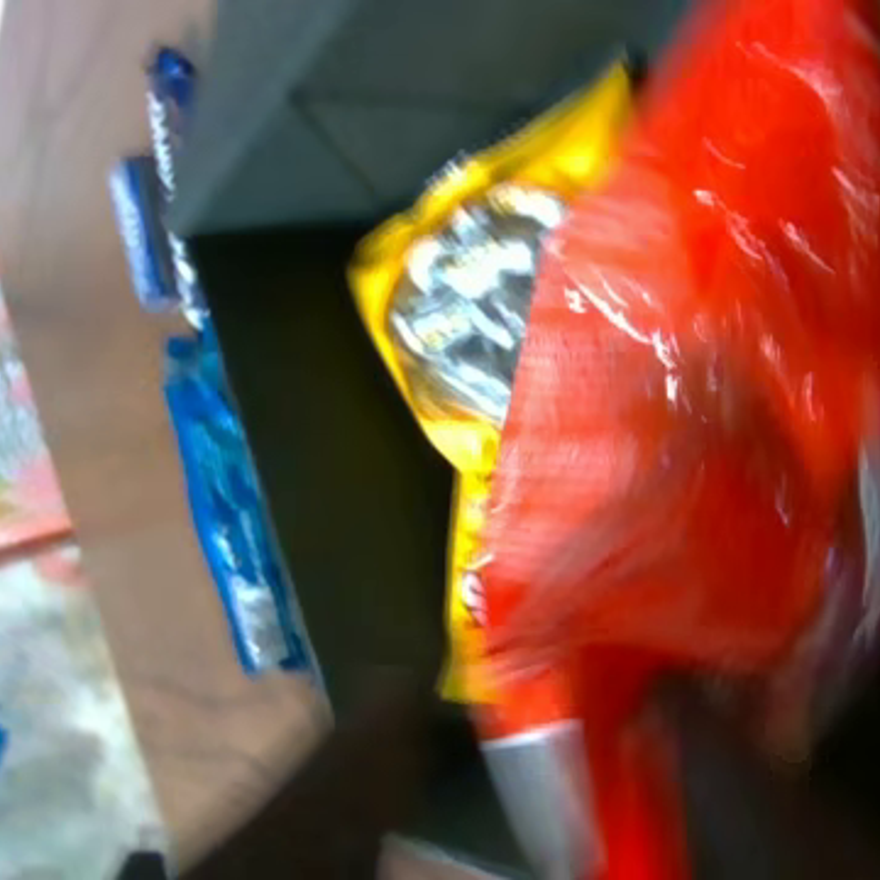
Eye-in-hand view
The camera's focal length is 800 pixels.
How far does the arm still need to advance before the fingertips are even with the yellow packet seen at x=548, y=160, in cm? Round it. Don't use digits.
Thirteen centimetres.
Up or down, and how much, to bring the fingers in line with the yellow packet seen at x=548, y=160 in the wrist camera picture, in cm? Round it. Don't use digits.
Up five centimetres.
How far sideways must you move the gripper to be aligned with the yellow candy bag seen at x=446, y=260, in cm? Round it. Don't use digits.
Left two centimetres.
